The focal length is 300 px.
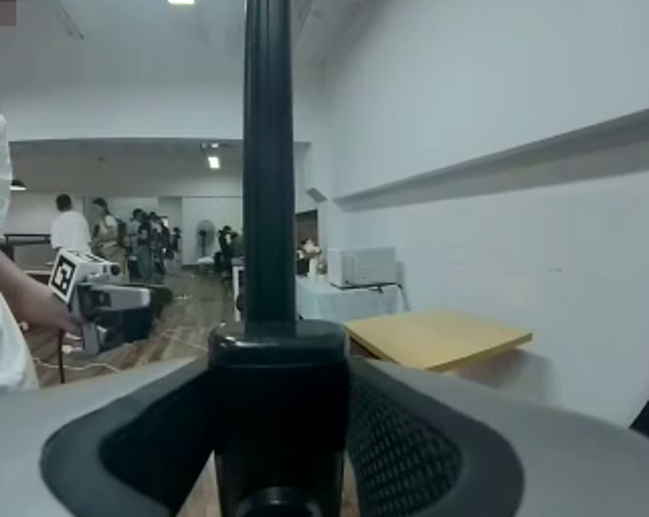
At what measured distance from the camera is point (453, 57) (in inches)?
55.07

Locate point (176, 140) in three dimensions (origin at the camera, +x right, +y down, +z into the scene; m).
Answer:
(-1.567, -1.241, 2.850)

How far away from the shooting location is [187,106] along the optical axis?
2.80 meters

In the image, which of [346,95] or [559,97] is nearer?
[559,97]

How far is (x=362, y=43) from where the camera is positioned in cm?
225.1

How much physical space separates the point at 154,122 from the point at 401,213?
2632 mm

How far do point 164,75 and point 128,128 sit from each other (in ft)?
2.36

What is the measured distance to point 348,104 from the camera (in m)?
2.70

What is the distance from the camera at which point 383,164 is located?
2275mm

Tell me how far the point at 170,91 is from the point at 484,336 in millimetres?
3457

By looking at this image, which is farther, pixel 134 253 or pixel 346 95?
pixel 134 253

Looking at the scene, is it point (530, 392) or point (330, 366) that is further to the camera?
point (530, 392)

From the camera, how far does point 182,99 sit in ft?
9.11

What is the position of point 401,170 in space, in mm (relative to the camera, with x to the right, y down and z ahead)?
(545, -600, 2064)

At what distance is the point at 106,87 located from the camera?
244.1 centimetres

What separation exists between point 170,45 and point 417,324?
11.783 feet

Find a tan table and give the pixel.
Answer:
[437,338]

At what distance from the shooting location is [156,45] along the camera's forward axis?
2551mm
